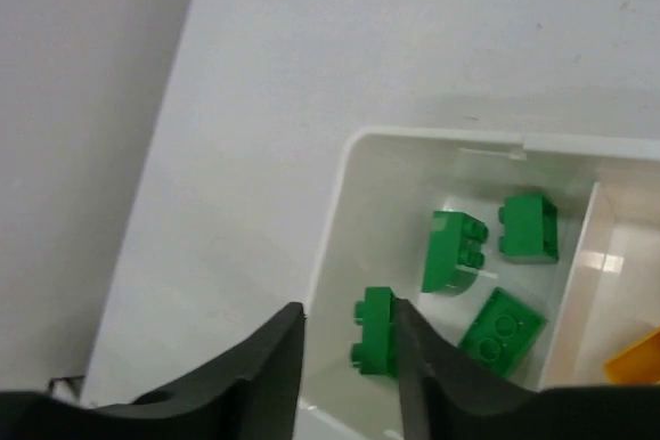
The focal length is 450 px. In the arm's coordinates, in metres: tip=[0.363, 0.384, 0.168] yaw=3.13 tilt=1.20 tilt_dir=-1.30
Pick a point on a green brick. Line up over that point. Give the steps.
Green brick: at (505, 328)
Going straight down, the gripper lands at: (364, 313)
Offset right in the image ≈ 0.011 m
Offset up in the image ≈ -0.001 m
Image right, in the arm's axes = (cos(yaw), sin(yaw)) = (cos(3.13), sin(3.13)) = (-1.000, 0.012)
Image up, in the arm's axes = (-sin(yaw), cos(yaw)) = (-0.012, -1.000)
Move = offset right × image right + offset up × image up = 0.011 × (-1.000, 0.012) + (-0.001) × (-0.012, -1.000) = (-0.011, 0.001) m
Goal = tip + move = (0.363, 0.384) + (-0.011, 0.001) = (0.352, 0.385) m
Length of the move = √((-0.011)² + 0.001²) = 0.011 m
Lined up already (within 0.02 m)? 0.011 < 0.02, so yes
